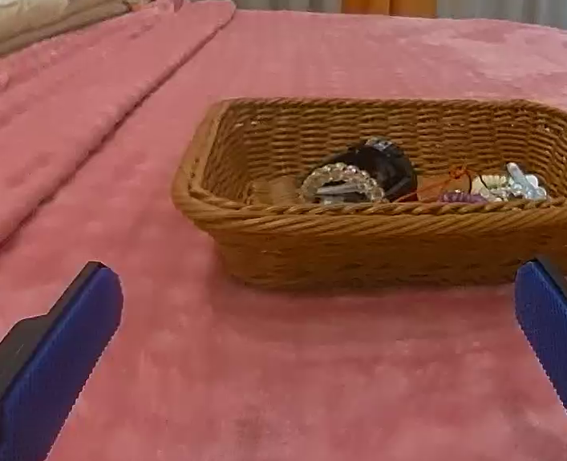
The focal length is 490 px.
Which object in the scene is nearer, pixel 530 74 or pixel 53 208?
pixel 53 208

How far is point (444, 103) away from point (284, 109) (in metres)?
0.128

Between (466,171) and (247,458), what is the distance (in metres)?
0.285

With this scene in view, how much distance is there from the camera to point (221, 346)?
0.226 meters

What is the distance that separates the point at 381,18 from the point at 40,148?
118.1 centimetres

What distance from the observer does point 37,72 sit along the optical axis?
585 mm

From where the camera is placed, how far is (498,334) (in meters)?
0.227

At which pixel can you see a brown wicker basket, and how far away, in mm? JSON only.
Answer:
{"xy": [424, 231], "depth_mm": 213}

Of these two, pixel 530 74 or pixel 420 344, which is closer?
pixel 420 344

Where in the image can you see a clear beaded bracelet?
(342, 187)

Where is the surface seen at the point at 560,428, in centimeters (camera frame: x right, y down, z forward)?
(11.1, 8.9, 17.2)

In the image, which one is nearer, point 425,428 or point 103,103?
point 425,428

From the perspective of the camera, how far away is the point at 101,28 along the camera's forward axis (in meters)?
0.809

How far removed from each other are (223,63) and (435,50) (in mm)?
430

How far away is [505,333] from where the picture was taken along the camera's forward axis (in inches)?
8.92

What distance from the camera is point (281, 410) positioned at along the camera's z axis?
19.5 cm

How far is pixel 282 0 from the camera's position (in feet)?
6.175

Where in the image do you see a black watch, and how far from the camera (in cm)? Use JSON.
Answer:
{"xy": [384, 159], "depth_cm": 28.4}

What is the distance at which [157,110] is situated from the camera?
1.693 feet

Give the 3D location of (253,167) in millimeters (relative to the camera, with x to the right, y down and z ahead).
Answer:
(-23, -47, 372)
